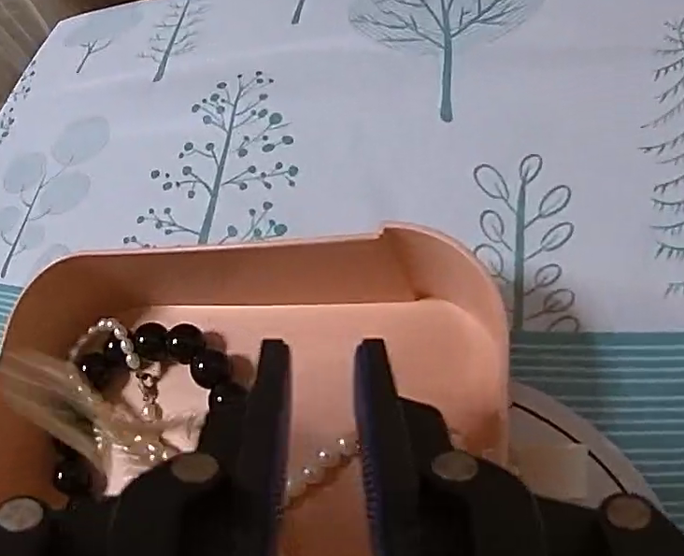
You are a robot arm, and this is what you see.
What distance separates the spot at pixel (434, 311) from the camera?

19.1 centimetres

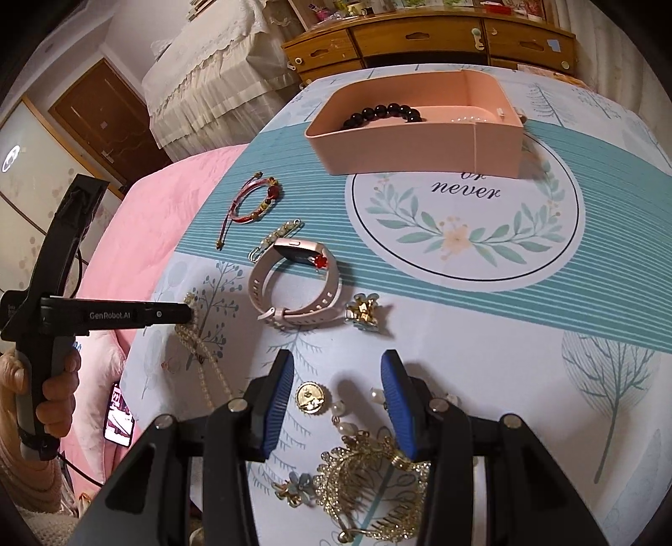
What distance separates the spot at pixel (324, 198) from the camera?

21.3 centimetres

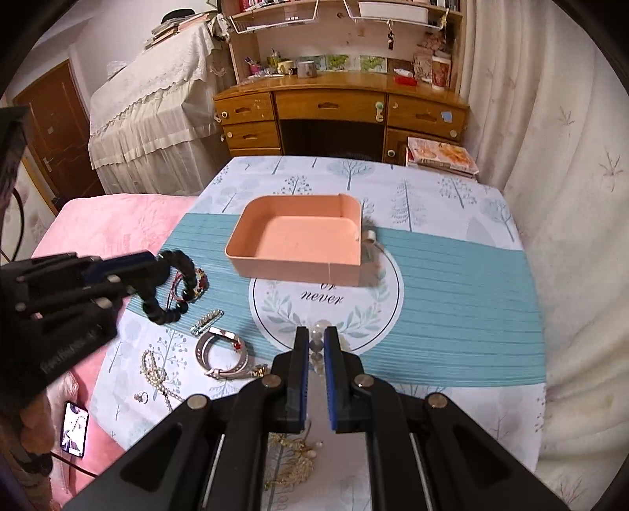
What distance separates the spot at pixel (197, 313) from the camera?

30.5 centimetres

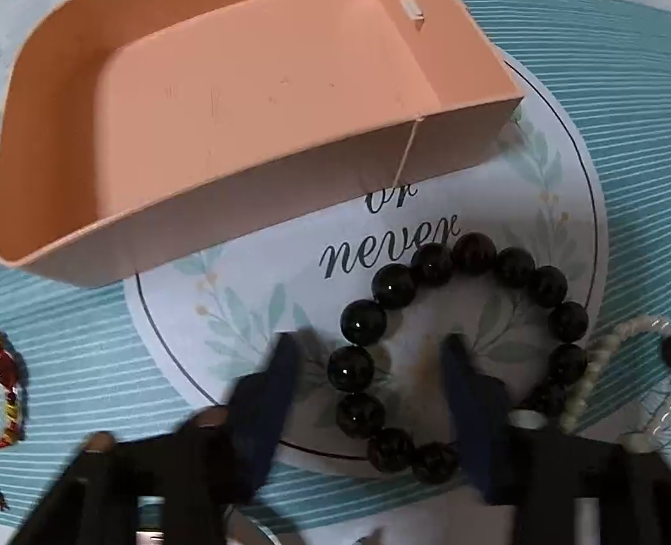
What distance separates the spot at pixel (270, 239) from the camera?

13.6 centimetres

